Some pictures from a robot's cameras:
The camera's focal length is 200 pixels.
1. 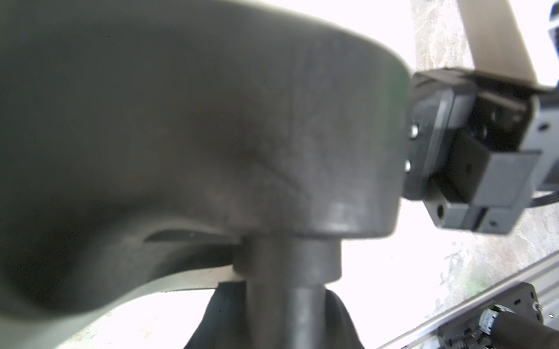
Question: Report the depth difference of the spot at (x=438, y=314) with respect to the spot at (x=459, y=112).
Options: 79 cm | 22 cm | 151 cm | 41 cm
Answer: 22 cm

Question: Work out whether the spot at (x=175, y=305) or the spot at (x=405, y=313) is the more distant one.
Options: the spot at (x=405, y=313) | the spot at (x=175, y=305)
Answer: the spot at (x=405, y=313)

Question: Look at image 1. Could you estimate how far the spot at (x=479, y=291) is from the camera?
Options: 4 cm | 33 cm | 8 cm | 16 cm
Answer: 33 cm

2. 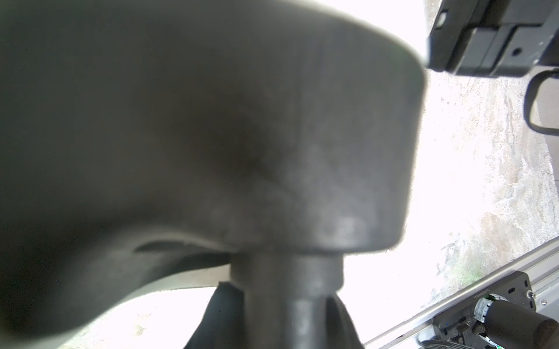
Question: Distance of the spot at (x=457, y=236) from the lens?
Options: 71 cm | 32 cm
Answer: 32 cm

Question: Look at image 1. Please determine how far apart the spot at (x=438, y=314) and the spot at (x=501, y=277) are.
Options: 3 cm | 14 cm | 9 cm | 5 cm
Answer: 14 cm

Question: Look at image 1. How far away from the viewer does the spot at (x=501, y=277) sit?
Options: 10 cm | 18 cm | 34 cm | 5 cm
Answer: 34 cm

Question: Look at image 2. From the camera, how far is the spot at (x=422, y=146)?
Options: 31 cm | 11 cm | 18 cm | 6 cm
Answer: 31 cm

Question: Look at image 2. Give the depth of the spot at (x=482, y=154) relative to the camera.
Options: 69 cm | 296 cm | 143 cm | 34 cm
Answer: 34 cm

